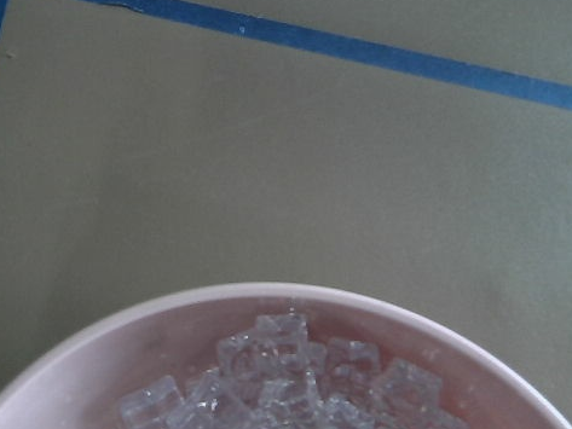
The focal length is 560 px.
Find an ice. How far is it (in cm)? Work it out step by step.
Position in the image: (145, 409)
Edges: (126, 427), (182, 399)
Size in pixels = sqrt((182 - 126)^2 + (427 - 399)^2) = 63 px
Real size ≈ 2.3 cm
Distance = focal length * real size / size in pixels = 560 * 2.3 / 63 = 20.4 cm
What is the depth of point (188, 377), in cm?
21.4
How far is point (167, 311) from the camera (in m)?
0.154
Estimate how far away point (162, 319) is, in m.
0.162
